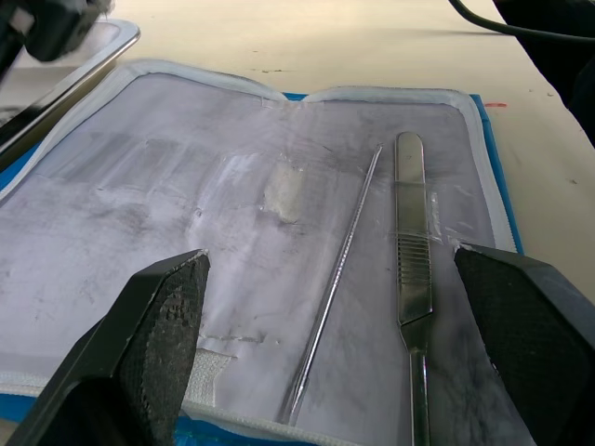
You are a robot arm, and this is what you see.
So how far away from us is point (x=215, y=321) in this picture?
Approximately 9.6 cm.
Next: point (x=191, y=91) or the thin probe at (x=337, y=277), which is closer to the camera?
The thin probe at (x=337, y=277) is the nearer one.
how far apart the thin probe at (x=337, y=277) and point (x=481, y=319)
About 3.8 cm, straight-line.
